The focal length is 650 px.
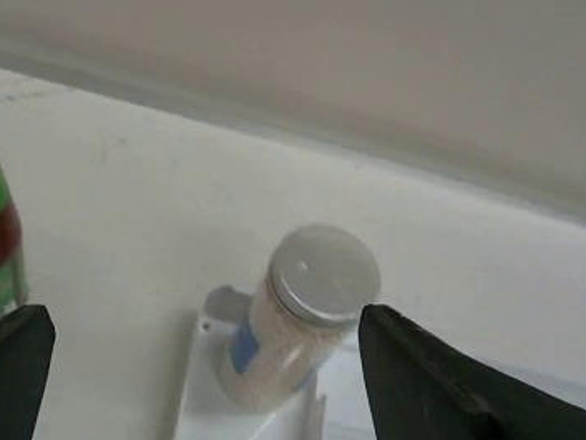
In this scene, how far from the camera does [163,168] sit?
21.23 inches

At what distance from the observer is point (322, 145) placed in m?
0.615

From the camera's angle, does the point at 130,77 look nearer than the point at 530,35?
No

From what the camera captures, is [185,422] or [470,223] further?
[470,223]

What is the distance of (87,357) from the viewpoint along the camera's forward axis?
42.8 cm

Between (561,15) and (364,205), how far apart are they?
208mm

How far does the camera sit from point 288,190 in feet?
1.860

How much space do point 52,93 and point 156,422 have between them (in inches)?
11.88

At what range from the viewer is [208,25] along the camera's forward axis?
54.0 cm

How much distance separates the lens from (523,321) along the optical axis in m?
0.563

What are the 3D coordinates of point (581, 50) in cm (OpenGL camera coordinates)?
(22.0, 12.9, -52.7)

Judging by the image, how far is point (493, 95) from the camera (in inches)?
22.51

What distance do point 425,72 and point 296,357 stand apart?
0.980 ft

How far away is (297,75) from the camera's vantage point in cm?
57.5

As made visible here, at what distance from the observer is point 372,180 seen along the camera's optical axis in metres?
0.605

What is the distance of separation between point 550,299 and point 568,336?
0.035 m

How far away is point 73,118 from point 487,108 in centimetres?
35.7

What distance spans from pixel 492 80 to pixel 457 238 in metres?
0.138

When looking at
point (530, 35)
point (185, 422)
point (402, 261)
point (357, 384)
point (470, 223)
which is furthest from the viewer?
point (470, 223)

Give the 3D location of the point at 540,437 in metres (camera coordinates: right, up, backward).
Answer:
(0.027, -0.024, -0.074)

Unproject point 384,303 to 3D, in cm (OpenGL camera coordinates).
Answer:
(7.2, -6.7, -53.0)

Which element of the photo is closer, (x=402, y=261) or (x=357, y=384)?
(x=357, y=384)

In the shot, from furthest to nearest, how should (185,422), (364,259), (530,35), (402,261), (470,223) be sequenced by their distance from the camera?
(470,223), (402,261), (530,35), (185,422), (364,259)
